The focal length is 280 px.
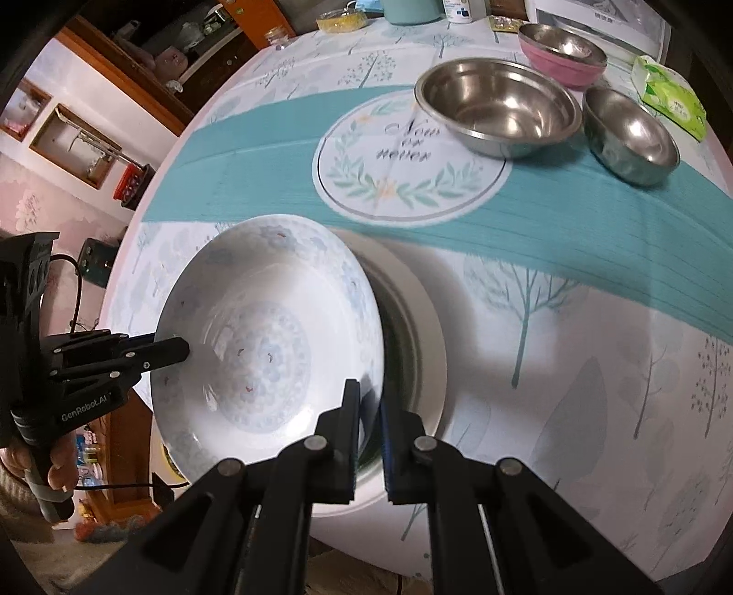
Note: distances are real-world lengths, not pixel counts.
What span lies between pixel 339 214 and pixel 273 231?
0.299 ft

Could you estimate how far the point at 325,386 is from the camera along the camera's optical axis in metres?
0.144

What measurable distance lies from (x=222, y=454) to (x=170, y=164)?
0.582 metres

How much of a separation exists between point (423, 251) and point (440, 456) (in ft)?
0.531

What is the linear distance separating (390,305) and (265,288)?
8.2cm

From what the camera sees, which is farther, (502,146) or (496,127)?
(496,127)

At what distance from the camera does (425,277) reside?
0.199 m

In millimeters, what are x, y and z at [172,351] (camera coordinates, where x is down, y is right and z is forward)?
(26, -138, 162)

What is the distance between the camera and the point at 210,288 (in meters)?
0.179

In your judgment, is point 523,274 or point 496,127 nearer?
point 523,274

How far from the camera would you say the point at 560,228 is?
0.570ft

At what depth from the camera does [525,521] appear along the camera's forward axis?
1.72 inches

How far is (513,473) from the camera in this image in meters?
0.060

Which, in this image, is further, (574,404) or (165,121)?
(165,121)

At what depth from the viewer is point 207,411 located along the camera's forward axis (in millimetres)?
167

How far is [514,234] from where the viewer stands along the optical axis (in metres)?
0.185

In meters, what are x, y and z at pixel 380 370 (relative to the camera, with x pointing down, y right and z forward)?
(0.023, 0.005, 0.111)

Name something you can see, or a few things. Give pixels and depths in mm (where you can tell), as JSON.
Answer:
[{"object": "pink-sided steel bowl", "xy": [563, 52]}, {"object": "small steel bowl", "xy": [631, 137]}, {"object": "green tissue pack", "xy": [671, 100]}, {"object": "large steel bowl", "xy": [499, 107], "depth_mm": 205}]
